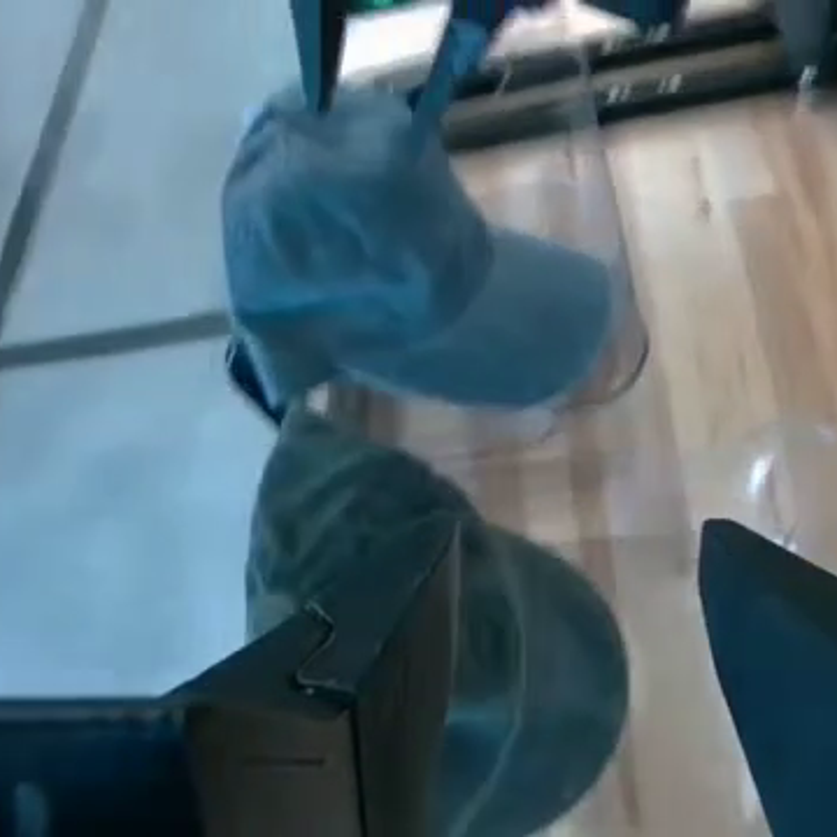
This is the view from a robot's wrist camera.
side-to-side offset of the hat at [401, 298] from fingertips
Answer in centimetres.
left 7.4 cm
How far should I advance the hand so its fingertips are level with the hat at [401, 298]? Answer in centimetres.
27.0 cm
